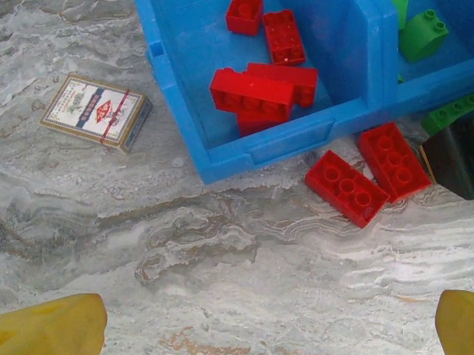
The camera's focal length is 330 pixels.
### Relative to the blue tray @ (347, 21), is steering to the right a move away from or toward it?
toward

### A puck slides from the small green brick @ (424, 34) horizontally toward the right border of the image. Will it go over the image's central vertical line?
no

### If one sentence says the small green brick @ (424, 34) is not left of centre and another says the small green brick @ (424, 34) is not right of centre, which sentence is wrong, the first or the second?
the second

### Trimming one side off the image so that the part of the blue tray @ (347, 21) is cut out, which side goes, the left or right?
right

